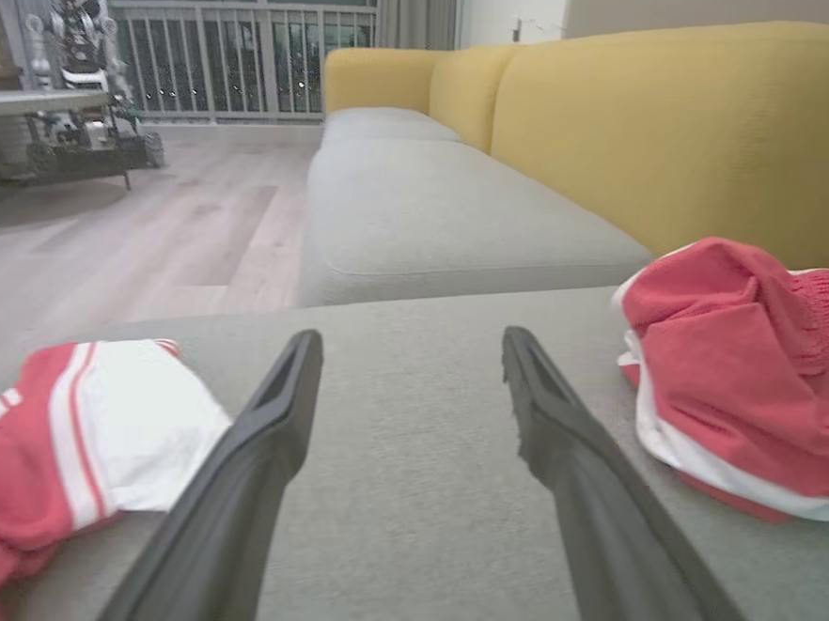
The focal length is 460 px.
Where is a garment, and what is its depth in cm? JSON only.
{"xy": [736, 361], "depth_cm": 23.3}
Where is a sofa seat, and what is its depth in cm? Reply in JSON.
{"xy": [435, 225], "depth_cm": 72.4}
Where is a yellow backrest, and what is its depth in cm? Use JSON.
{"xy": [711, 131], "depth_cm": 66.1}
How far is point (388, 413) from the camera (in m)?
0.306
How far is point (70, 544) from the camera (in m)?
0.220
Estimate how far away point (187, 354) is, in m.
0.373
